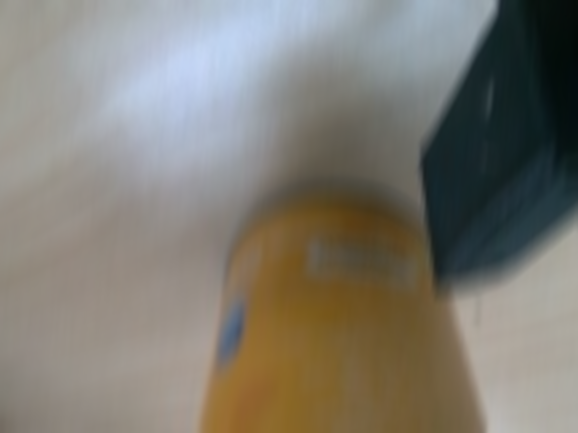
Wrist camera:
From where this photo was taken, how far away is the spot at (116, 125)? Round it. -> 16 centimeters
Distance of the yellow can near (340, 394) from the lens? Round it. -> 11 centimeters
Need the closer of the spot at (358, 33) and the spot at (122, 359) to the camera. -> the spot at (358, 33)
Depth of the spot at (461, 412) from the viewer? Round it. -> 12 centimeters
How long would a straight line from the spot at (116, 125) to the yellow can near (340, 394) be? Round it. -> 10 centimeters
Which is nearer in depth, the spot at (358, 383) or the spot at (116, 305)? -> the spot at (358, 383)
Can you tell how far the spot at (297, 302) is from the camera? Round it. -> 14 centimeters
